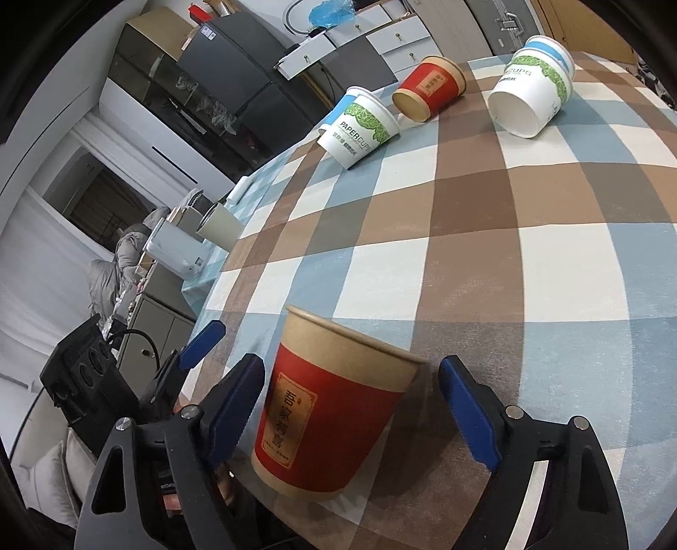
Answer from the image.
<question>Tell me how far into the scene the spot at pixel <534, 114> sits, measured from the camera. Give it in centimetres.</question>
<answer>Around 13.6 centimetres</answer>
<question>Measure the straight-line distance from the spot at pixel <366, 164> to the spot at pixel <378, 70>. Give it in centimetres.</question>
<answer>Around 219.2 centimetres</answer>
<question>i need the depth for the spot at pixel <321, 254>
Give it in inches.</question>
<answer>Around 10.0 inches</answer>
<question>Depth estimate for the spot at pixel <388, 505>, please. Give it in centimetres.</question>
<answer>Around 10.6 centimetres</answer>
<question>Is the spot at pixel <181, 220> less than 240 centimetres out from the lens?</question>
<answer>Yes</answer>
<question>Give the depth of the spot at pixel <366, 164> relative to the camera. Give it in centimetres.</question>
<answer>Around 29.9 centimetres</answer>
